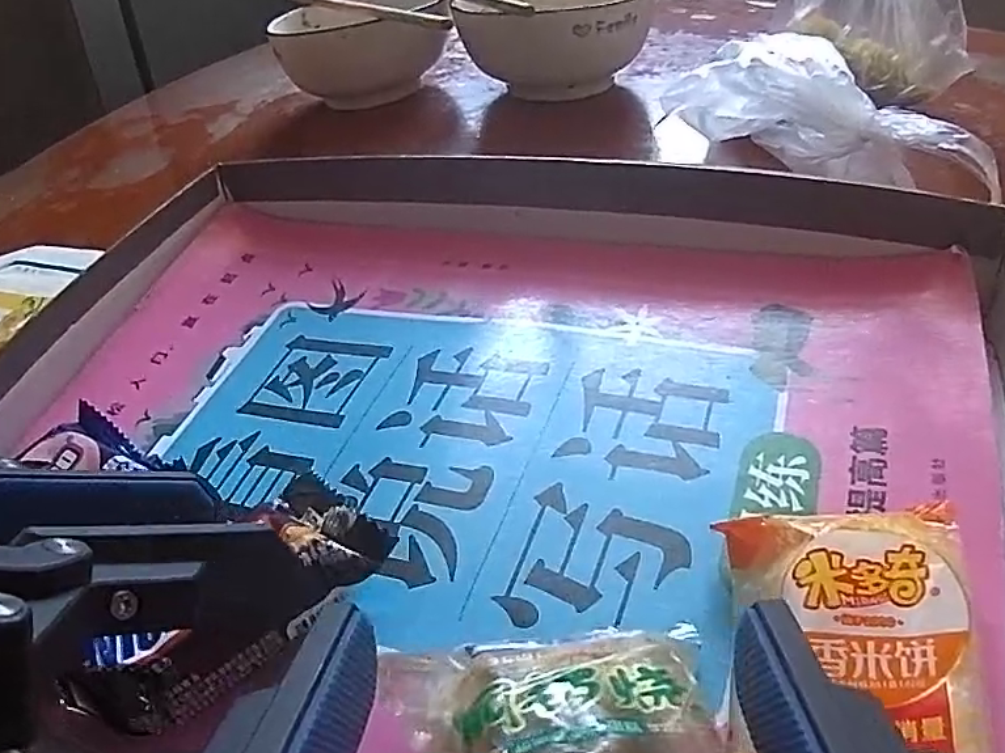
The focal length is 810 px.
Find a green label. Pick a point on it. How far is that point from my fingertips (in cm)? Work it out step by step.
Where the fingertips would meet: pixel (568, 632), depth ≈ 12.9 cm
Green label: pixel (777, 473), depth ≈ 18.8 cm
Ahead = object depth - fingertip depth = 18.8 - 12.9 = 5.9 cm
Right of the fingertips ≈ 5.1 cm
Down from the fingertips ≈ -2.2 cm
Total distance = √(ahead² + right² + down²) = √(5.9² + 5.1² + (-2.2)²) = 8.1 cm
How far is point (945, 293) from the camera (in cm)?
21.9
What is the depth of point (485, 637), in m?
0.16
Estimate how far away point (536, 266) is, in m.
0.26
